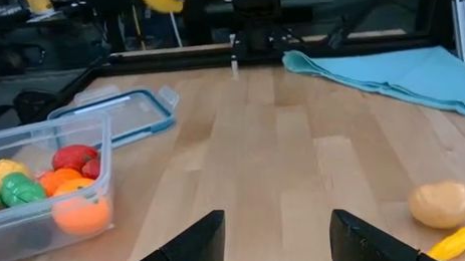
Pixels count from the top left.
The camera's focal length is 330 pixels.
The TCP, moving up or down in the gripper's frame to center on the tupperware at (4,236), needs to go 8.9 centimeters down.
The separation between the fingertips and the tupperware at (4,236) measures 27.2 centimeters.
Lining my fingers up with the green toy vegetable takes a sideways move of 22.4 centimeters left.
